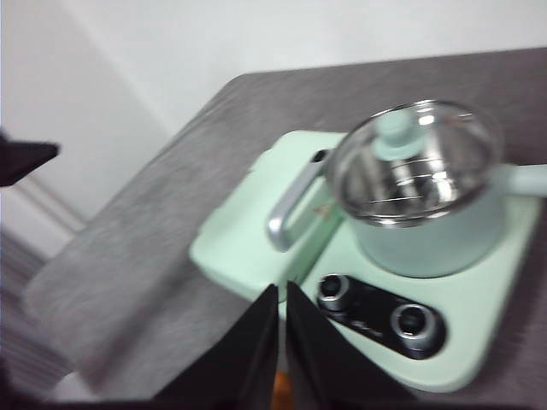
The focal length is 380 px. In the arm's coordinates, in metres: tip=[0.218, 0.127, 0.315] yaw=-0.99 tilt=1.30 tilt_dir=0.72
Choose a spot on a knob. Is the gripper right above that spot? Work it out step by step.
Knob: at (413, 320)
Going straight down, the gripper lands: below the image
Gap right in the image ≈ 0.018 m
Gap up in the image ≈ 0.117 m
Image right, in the arm's axes = (cos(yaw), sin(yaw)) = (cos(-0.99), sin(-0.99)) = (0.549, -0.836)
Image up, in the arm's axes = (-sin(yaw), cos(yaw)) = (0.836, 0.549)
Move = gap right × image right + gap up × image up = 0.018 × (0.549, -0.836) + 0.117 × (0.836, 0.549) = (0.108, 0.049) m
Goal = tip + move = (0.218, 0.127) + (0.108, 0.049) = (0.326, 0.176) m
Length of the move = √(0.108² + 0.049²) = 0.119 m
Lined up (within 0.02 m)? 0.119 ≥ 0.02, so no
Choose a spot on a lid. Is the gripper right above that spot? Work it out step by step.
Lid: at (420, 158)
Going straight down, the gripper lands: below the image
Gap right in the image ≈ 0.073 m
Gap up in the image ≈ 0.214 m
Image right, in the arm's axes = (cos(yaw), sin(yaw)) = (cos(-0.99), sin(-0.99)) = (0.549, -0.836)
Image up, in the arm's axes = (-sin(yaw), cos(yaw)) = (0.836, 0.549)
Move = gap right × image right + gap up × image up = 0.073 × (0.549, -0.836) + 0.214 × (0.836, 0.549) = (0.219, 0.056) m
Goal = tip + move = (0.218, 0.127) + (0.219, 0.056) = (0.437, 0.183) m
Length of the move = √(0.219² + 0.056²) = 0.226 m
Lined up (within 0.02 m)? 0.226 ≥ 0.02, so no
